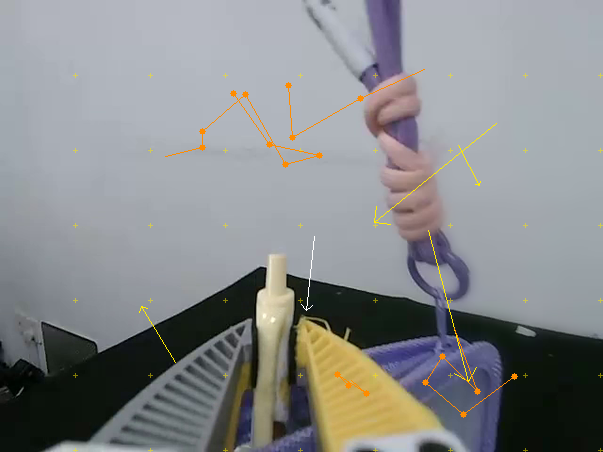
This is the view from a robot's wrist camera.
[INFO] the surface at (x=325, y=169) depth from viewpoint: 74.6 cm
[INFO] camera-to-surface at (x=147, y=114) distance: 98.5 cm
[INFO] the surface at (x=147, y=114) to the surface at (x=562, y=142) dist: 81.6 cm
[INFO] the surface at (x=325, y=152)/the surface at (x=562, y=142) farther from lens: the surface at (x=325, y=152)
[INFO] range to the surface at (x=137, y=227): 109.6 cm
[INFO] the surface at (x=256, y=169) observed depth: 83.4 cm
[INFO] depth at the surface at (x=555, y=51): 52.9 cm
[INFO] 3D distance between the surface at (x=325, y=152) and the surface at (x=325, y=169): 2.9 cm
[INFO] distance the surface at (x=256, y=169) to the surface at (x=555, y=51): 50.9 cm
